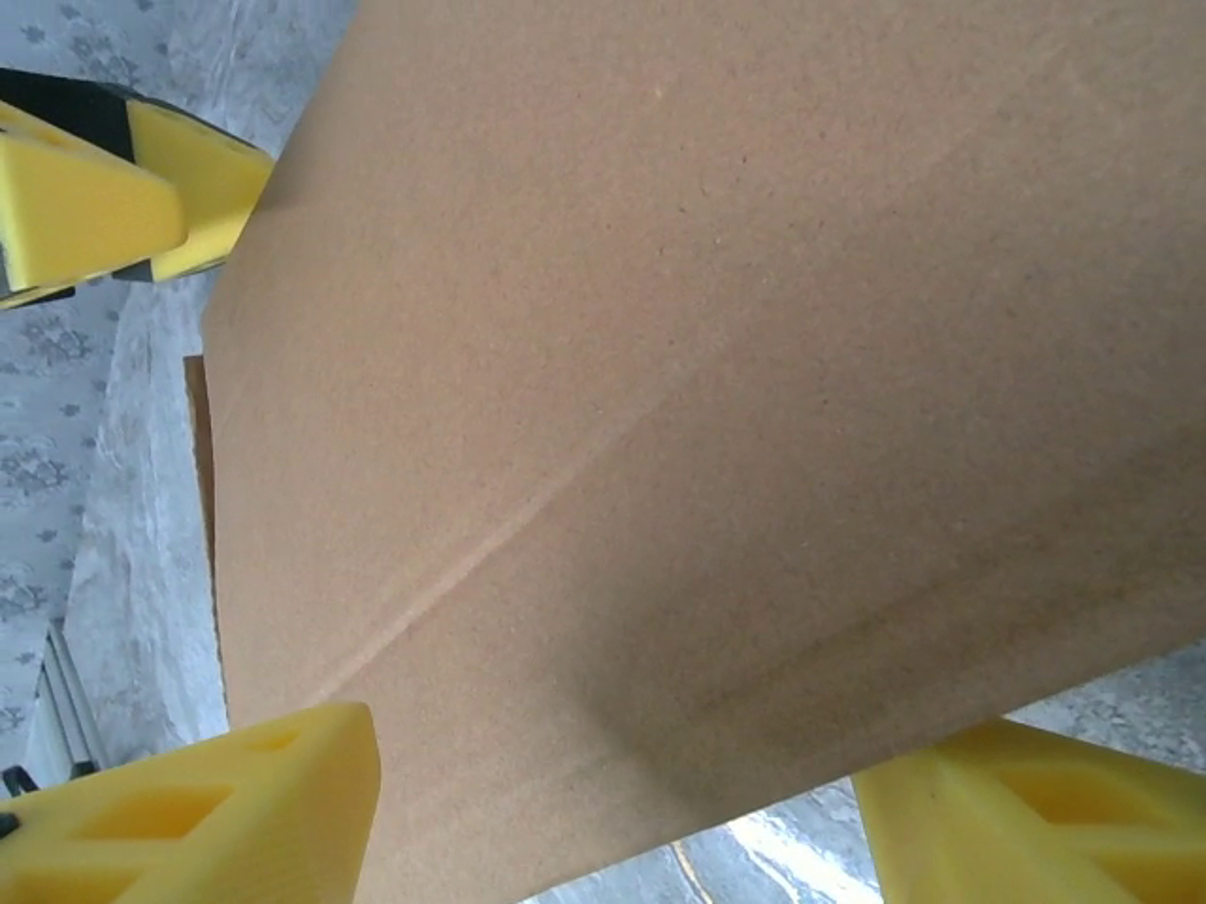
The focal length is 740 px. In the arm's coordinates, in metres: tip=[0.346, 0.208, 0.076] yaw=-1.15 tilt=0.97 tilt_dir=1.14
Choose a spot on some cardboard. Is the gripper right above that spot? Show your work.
Cardboard: pixel (709, 371)
Going straight down, the gripper lands at: (654, 724)
Error right in the picture: about 0.014 m
Error up in the picture: about 0.046 m
Picture right, in the arm's axes = (cos(yaw), sin(yaw)) = (cos(-1.15), sin(-1.15)) = (0.408, -0.913)
Picture up, in the arm's axes = (-sin(yaw), cos(yaw)) = (0.913, 0.408)
Move = error right * picture right + error up * picture up = 0.014 * (0.408, -0.913) + 0.046 * (0.913, 0.408) = (0.048, 0.006) m
Target = tip + move = (0.346, 0.208) + (0.048, 0.006) = (0.394, 0.214) m
Distance to move = sqrt(0.048^2 + 0.006^2) = 0.048 m
Lined up (within 0.02 m)? 0.048 >= 0.02, so no
